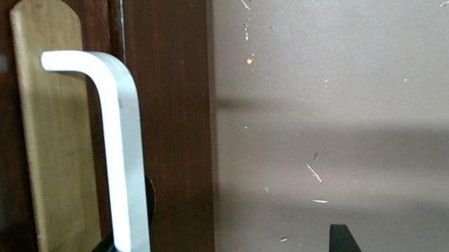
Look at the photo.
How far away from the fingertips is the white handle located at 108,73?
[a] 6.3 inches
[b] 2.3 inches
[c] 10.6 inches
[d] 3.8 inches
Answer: d
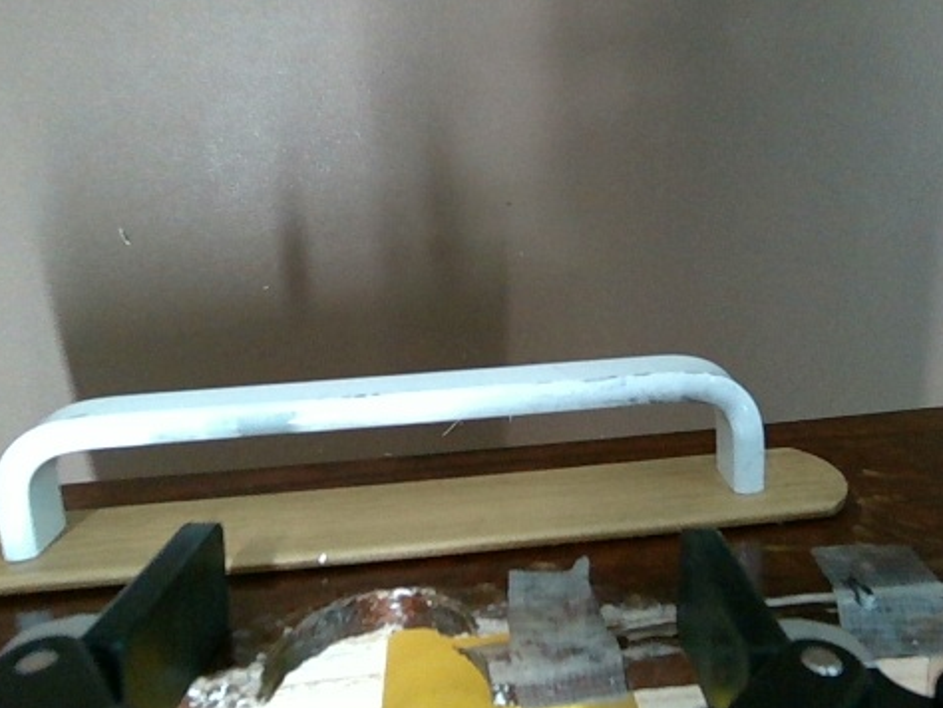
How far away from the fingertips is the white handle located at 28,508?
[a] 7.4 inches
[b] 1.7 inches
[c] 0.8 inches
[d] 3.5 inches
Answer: d
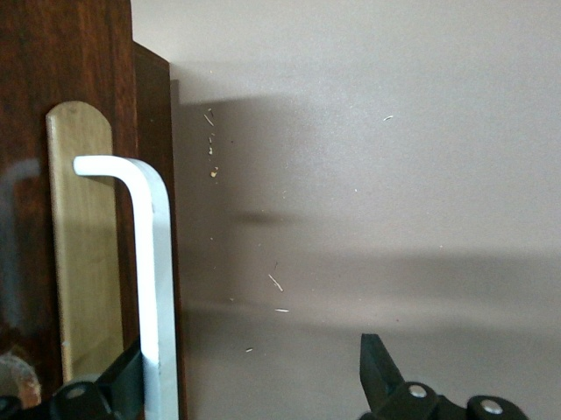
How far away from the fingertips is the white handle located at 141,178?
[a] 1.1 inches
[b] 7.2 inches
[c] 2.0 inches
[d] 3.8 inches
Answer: d
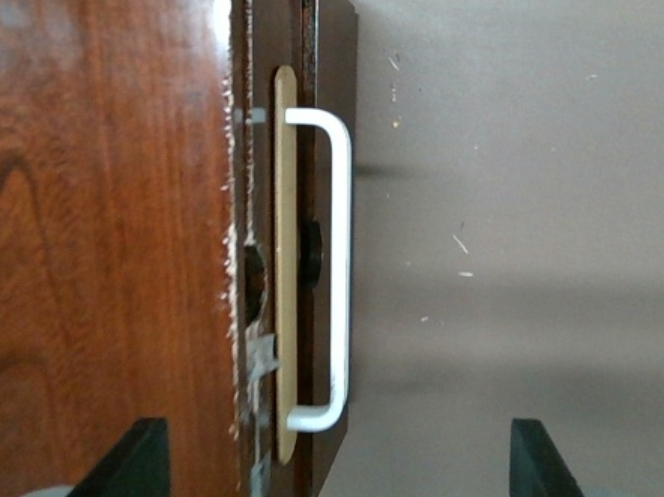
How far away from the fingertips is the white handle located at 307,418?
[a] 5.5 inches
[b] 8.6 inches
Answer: a
